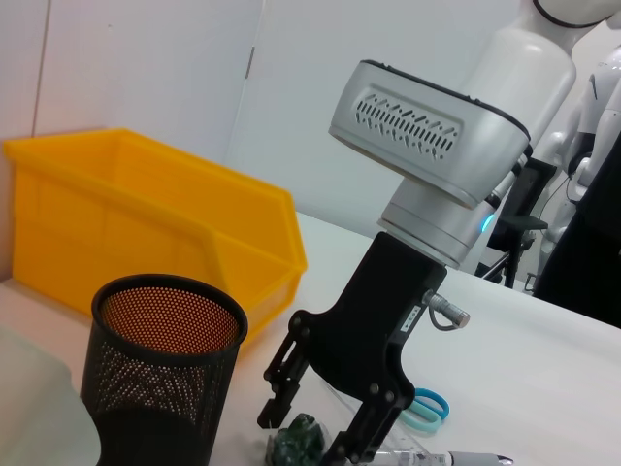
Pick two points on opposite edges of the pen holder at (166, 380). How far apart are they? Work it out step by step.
Real size ≈ 7.6 cm
Edge pixels: (85, 364), (229, 382)
Size in pixels = √((229 - 85)² + (382 - 364)²) = 145 px
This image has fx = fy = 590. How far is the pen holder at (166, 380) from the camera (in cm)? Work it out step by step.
Distance = focal length · real size / size in pixels = 590 · 7.6 / 145 = 30.9 cm
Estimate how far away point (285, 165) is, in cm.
85.8
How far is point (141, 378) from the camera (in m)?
0.290
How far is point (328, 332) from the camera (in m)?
0.338
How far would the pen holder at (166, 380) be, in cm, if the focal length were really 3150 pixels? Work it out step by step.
Distance = focal length · real size / size in pixels = 3150 · 7.6 / 145 = 165.1 cm
